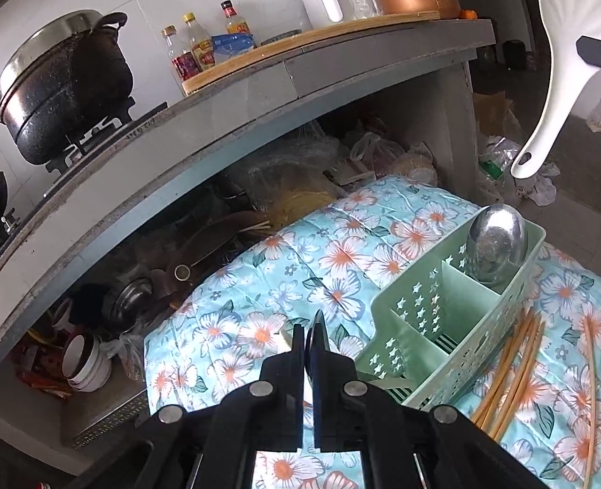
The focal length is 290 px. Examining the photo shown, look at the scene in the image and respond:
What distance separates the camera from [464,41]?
0.434 m

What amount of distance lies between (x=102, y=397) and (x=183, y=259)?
0.435 metres

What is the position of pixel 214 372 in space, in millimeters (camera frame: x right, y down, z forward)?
(-109, 157, 323)

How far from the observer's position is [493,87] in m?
2.298

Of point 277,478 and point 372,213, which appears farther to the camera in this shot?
point 372,213

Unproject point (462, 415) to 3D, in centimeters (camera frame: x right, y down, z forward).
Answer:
(4.3, 4.5, 5.8)

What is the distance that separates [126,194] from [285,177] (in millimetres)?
355

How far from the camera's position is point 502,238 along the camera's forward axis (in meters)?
0.153

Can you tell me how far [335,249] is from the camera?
39.6 centimetres

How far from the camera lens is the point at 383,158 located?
722mm

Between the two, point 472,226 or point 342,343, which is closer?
point 472,226

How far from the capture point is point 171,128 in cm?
29.6

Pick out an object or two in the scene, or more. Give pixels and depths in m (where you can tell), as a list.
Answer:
- pale green divided caddy (447, 319): 0.239 m
- metal spoon (496, 240): 0.157 m
- grey counter (353, 57): 0.358 m
- floral cloth (330, 263): 0.386 m
- white rice paddle (578, 33)
- black pot (66, 85)

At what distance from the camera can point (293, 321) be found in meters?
0.344

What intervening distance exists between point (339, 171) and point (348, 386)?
709 millimetres

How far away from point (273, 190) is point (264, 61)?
0.336 m

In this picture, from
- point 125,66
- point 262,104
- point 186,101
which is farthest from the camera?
point 125,66

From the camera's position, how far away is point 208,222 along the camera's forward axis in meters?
0.800
